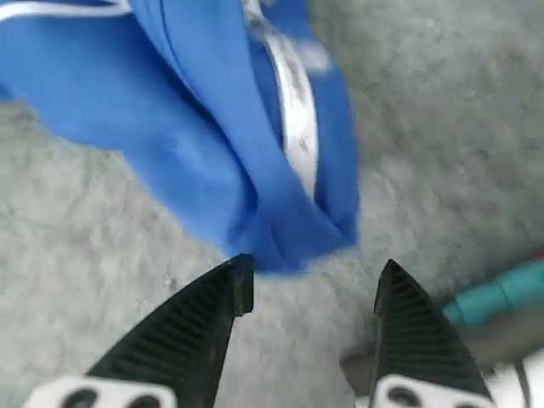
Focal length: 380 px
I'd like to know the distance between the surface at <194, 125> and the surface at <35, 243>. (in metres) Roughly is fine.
Around 0.11 meters.
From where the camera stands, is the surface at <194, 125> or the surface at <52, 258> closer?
The surface at <194, 125>.
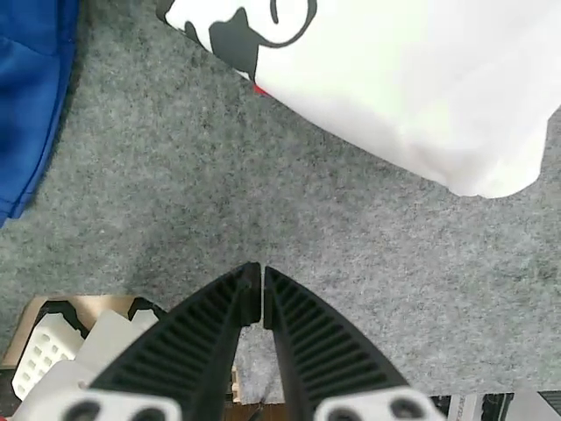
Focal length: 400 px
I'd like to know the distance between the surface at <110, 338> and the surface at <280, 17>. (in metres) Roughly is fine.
Around 0.17 meters.
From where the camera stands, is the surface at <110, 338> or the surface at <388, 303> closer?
The surface at <110, 338>.
